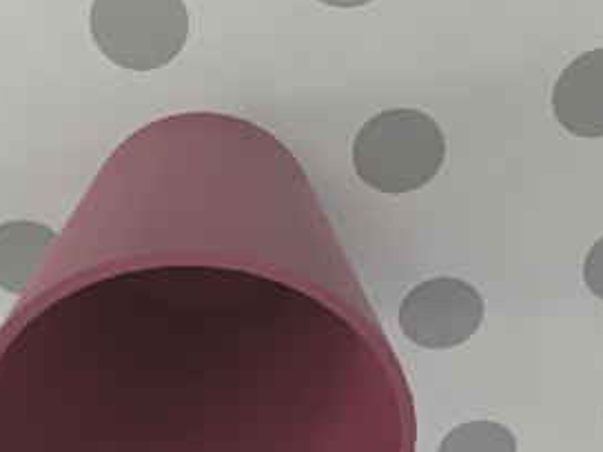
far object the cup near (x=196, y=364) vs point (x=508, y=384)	Point (x=508, y=384)
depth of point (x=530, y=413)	13.3 inches
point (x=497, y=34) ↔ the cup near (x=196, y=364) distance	4.7 inches
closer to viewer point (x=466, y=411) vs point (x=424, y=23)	Point (x=424, y=23)
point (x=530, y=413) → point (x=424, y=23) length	5.3 inches
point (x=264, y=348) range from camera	11.3 inches
